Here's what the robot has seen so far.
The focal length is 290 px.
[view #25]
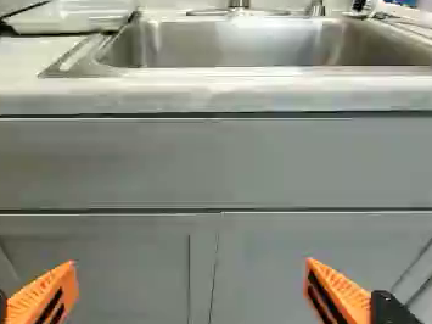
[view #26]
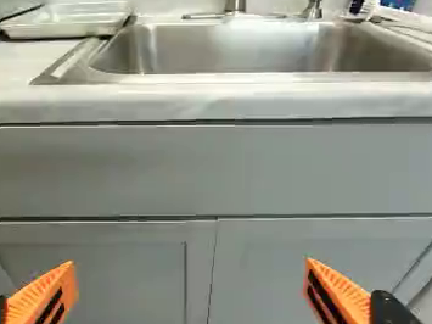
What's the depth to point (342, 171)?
around 432 mm
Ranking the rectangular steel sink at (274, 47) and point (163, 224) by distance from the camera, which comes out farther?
the rectangular steel sink at (274, 47)
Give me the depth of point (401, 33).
around 654 mm
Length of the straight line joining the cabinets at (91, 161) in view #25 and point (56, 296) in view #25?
around 280 mm
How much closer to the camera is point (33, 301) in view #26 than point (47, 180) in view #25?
284 mm
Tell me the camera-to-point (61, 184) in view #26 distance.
around 395 mm
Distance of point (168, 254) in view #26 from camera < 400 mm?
no
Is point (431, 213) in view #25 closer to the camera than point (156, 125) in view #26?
no
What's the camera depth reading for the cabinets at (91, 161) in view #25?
around 395 mm
